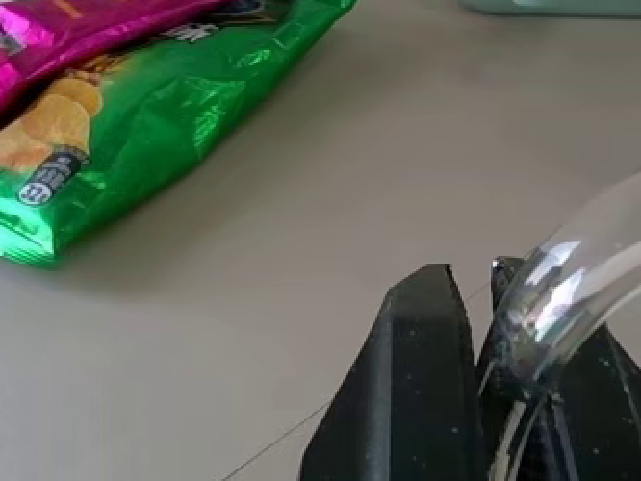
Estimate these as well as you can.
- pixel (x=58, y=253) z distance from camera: 0.241 metres
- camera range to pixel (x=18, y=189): 0.256 metres
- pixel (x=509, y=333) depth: 0.074 metres
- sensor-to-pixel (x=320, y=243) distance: 0.232 metres
